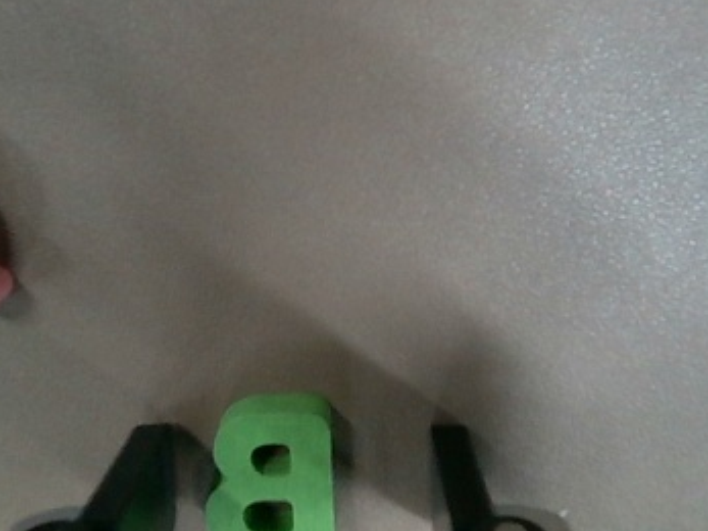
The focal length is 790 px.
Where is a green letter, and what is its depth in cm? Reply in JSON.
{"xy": [270, 513], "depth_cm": 15.1}
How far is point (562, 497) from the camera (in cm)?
15.3
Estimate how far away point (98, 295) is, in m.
0.150
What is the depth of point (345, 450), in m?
0.153
